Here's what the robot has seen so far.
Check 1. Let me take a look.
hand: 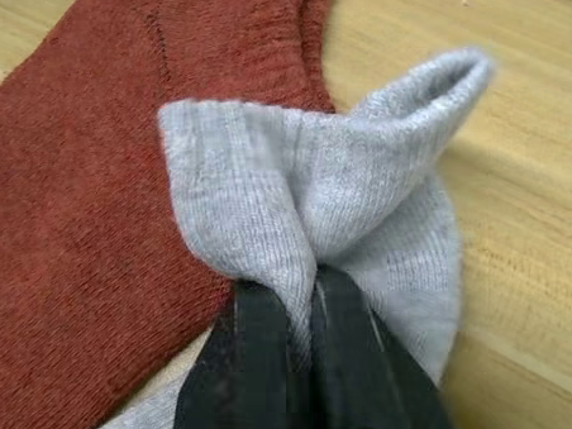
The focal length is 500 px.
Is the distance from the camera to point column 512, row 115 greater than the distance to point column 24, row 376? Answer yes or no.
Yes.
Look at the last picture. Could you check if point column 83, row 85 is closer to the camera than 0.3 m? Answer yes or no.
Yes.
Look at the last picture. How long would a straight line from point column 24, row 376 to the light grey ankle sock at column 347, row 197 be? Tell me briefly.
Looks like 0.082 m.
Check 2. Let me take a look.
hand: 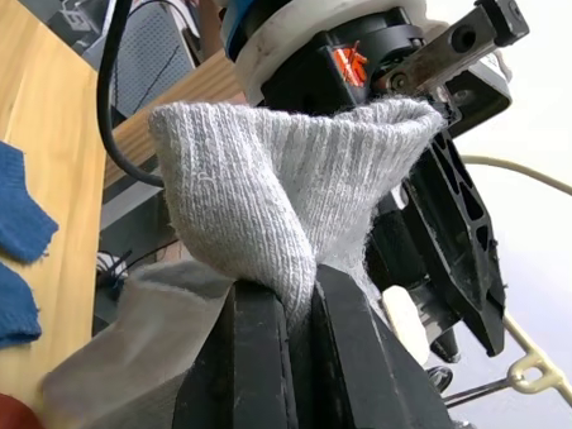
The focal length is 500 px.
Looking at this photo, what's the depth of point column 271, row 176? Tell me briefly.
That's 0.094 m.
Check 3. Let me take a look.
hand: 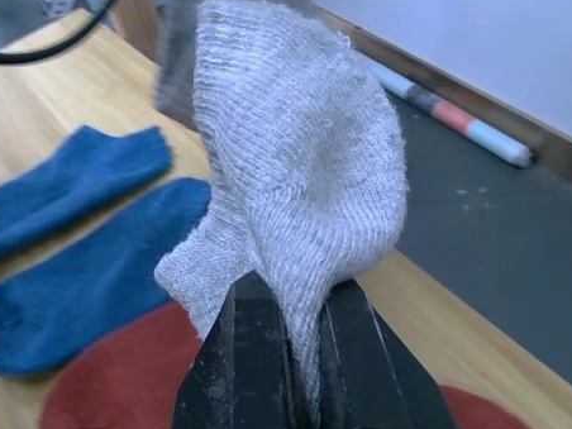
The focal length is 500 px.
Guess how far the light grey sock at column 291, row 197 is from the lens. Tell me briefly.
About 0.084 m.
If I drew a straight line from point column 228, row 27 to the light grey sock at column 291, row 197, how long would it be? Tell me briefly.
Close to 0.038 m.
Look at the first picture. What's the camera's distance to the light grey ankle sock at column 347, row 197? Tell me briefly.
Close to 0.093 m.
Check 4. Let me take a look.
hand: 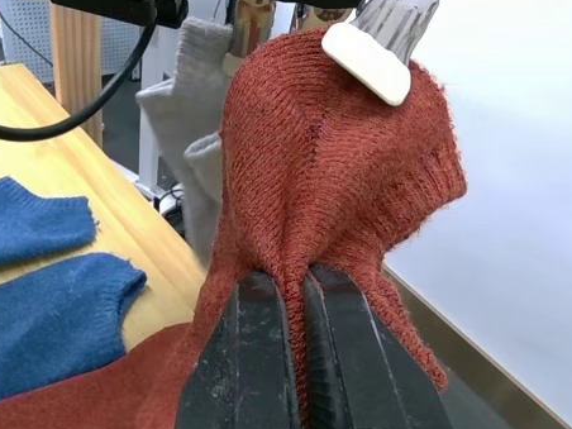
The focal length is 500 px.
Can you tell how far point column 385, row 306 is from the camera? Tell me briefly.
0.117 m from the camera.
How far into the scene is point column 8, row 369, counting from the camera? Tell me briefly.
Approximately 0.258 m.
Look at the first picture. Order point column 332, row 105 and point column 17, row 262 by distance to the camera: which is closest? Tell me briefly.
Point column 17, row 262 is in front.
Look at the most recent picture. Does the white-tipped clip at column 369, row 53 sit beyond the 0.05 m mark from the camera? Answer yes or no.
Yes.
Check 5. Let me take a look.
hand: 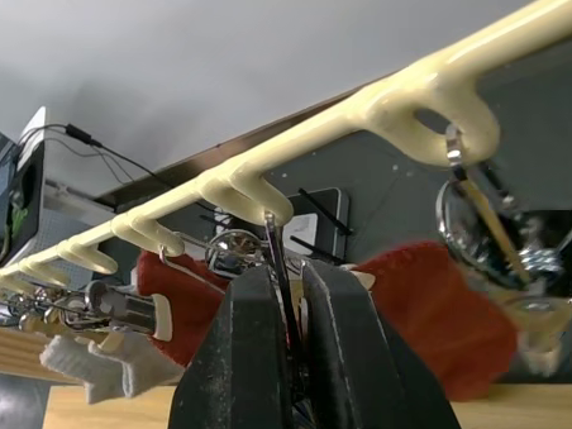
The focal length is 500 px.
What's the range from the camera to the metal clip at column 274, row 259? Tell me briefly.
It's 0.097 m away.
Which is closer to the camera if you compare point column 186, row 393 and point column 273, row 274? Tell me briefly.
That would be point column 186, row 393.
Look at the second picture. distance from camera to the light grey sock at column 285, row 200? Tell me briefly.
0.093 m from the camera.
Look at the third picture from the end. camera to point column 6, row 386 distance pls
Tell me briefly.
Approximately 0.259 m.
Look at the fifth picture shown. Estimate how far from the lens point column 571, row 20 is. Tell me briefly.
I'd say 0.080 m.
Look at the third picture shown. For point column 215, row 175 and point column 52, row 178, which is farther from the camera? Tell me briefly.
My answer is point column 52, row 178.
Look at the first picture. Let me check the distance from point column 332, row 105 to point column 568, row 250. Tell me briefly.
Roughly 0.070 m in a straight line.
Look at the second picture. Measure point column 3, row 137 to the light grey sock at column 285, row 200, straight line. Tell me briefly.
~0.370 m
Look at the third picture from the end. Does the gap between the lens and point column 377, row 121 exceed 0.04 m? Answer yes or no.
Yes.
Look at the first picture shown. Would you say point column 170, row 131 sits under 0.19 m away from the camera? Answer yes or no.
Yes.
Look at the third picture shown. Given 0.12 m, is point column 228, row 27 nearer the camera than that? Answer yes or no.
Yes.
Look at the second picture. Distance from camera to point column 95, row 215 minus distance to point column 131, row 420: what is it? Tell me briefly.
0.344 m behind.
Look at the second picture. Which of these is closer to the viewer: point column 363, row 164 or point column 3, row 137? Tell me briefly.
Point column 363, row 164 is closer to the camera.
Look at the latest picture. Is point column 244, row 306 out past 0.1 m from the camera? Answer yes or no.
No.
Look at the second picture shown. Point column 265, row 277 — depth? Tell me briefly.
0.084 m or so.
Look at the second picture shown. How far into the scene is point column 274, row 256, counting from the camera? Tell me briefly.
I'd estimate 0.085 m.
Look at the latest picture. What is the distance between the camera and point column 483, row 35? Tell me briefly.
0.086 m from the camera.
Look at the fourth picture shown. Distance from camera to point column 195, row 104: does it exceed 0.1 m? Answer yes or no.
Yes.
